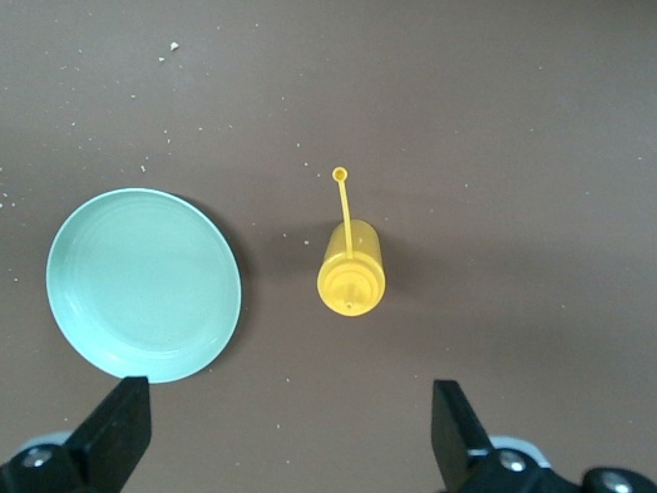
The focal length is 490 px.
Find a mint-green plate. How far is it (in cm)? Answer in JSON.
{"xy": [144, 284], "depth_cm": 49.7}
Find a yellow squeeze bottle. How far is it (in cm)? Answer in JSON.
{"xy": [351, 281], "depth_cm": 33.3}
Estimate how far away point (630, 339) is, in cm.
47.4
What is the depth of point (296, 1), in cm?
45.1
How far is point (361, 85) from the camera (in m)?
0.458
